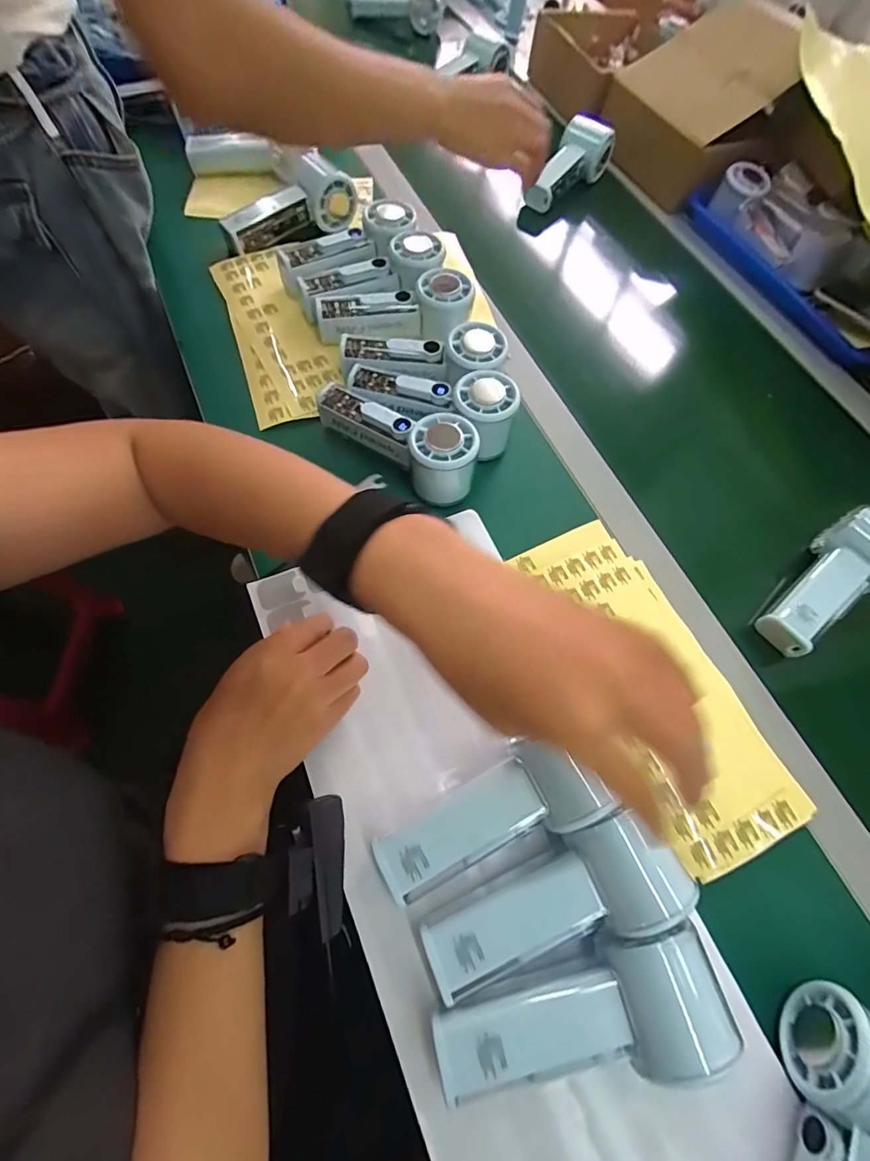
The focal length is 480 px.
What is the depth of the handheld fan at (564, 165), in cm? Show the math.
Opposite edges: (600, 121), (541, 215)
True span ≈ 14.7 cm
Apparent span = √((600 - 541)² + (215 - 121)²) = 111 px
Depth = focal length × true span / apparent span = 480 × 14.7 / 111 = 63.6 cm
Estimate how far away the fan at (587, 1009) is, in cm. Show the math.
Opposite edges: (437, 1062), (722, 995)
True span ≈ 15.7 cm
Apparent span = √((722 - 437)² + (1062 - 995)²) = 293 px
Depth = focal length × true span / apparent span = 480 × 15.7 / 293 = 25.7 cm
